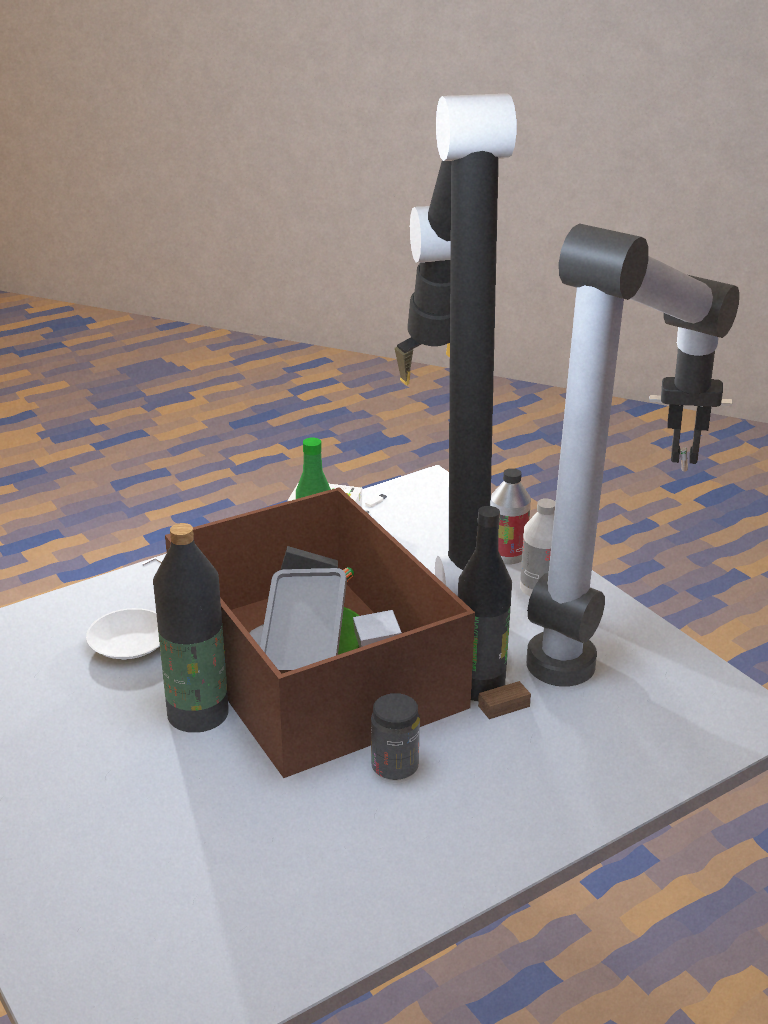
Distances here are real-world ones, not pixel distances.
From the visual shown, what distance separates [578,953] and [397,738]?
1090 millimetres

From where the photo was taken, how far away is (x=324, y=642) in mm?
1806

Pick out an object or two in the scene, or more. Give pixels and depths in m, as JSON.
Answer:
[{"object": "bottle", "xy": [190, 635], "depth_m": 1.710}, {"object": "bowl", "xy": [124, 633], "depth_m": 1.991}]

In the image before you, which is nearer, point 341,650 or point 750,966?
point 341,650

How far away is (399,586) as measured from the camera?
76.14 inches

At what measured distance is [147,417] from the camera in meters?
4.537

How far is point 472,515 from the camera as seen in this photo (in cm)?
187.6

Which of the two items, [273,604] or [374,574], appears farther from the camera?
[374,574]

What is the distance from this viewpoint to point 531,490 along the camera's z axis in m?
4.101

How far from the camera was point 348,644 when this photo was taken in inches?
77.19

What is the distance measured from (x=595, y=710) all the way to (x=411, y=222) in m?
0.772

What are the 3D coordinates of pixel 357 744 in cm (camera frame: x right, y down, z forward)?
(-3.7, 32.2, 176.0)

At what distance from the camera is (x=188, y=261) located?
514.3 cm

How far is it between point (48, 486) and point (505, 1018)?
2.398m

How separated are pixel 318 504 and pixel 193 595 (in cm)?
40.8

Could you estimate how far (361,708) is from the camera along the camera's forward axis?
5.680 ft

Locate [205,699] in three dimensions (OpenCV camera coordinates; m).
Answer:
(-0.249, 0.261, 1.771)

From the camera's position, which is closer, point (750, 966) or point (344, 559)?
point (344, 559)
